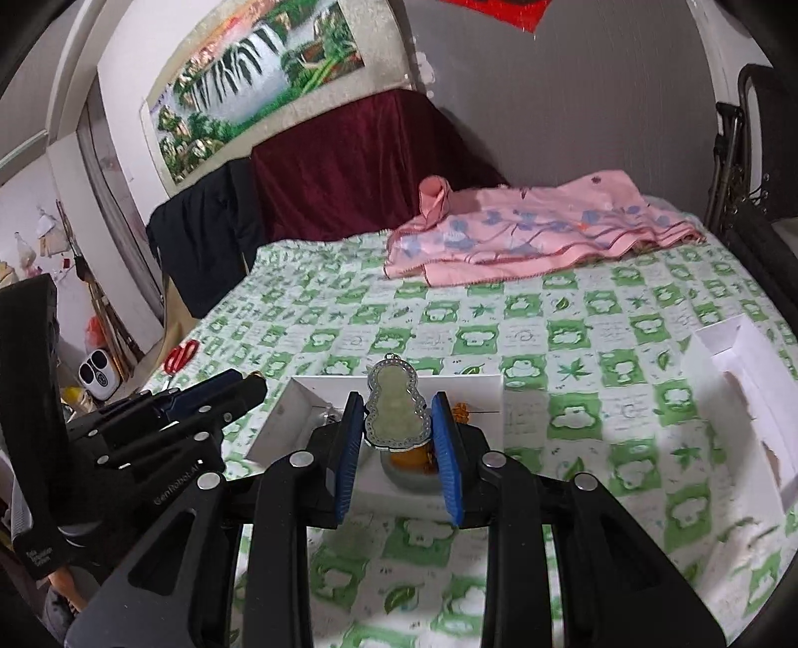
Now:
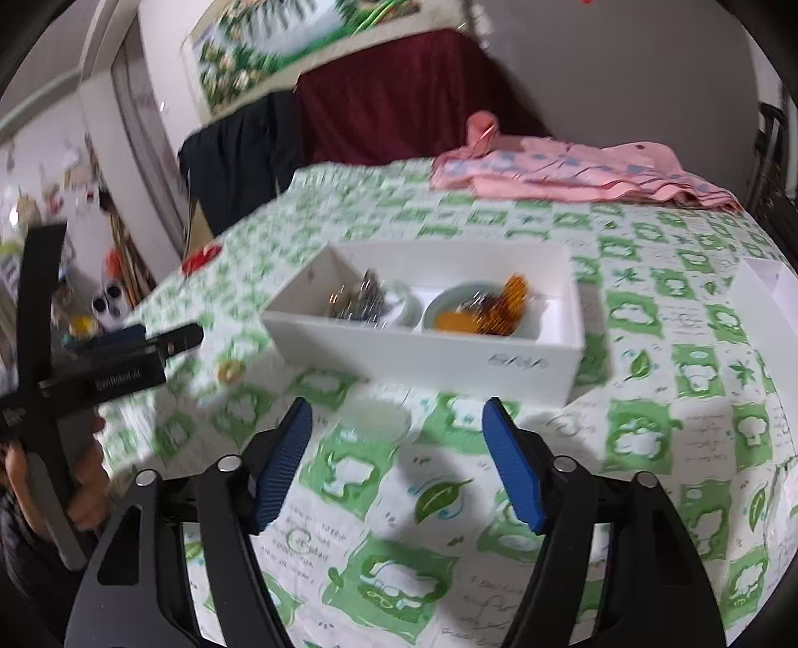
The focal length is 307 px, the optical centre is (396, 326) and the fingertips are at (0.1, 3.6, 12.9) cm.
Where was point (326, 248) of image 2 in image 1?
[291, 380]
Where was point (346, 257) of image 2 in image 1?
[309, 389]
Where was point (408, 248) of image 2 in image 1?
[364, 381]
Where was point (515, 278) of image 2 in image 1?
[459, 406]
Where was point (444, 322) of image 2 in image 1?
[399, 459]
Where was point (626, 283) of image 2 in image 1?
[571, 381]
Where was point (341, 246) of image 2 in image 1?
[304, 379]
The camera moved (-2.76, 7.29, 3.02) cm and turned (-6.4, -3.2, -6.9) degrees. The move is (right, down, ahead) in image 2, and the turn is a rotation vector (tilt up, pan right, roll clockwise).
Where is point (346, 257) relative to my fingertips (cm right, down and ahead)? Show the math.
Same point in image 1: (309, 389)
Lens distortion: small
Corrected for the turn = (309, 389) rotated by (6.4, 3.2, 6.9) degrees = (324, 344)
Parallax in y = 344 - 257 = 87 px
Pixels from centre = 344 - 326 = 18 px
Depth = (focal length * move down - pixels from centre * move ahead) / parallax = (307 * 7.29 - 18 * 3.02) / 87 = (2238.03 - 54.36) / 87 = 2183.67 / 87 = 25.1 cm
Right of the camera ~ -4.2 cm
Down from the camera ~ -5.9 cm
From the fingertips = (right, down, depth) - fingertips = (-4.2, -5.9, 25.1) - (0.1, 3.6, 12.9) = (-4.3, -9.5, 12.2) cm
Would the fingertips close on that exact spot? no
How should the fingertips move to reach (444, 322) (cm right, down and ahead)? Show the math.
Same point in image 1: (399, 459)
Lens distortion: too large to triangulate
Depth ~ 19.2 cm
Right of the camera = (x - centre x) * depth / focal length = (444 - 396) * 19.2 / 307 = 3.0 cm
Down from the camera = (y - centre y) * depth / focal length = (322 - 326) * 19.2 / 307 = -0.3 cm
From the fingertips = (right, down, depth) - fingertips = (3.0, -0.3, 19.2) - (0.1, 3.6, 12.9) = (2.9, -3.9, 6.3) cm
Would the fingertips close on that exact spot? no
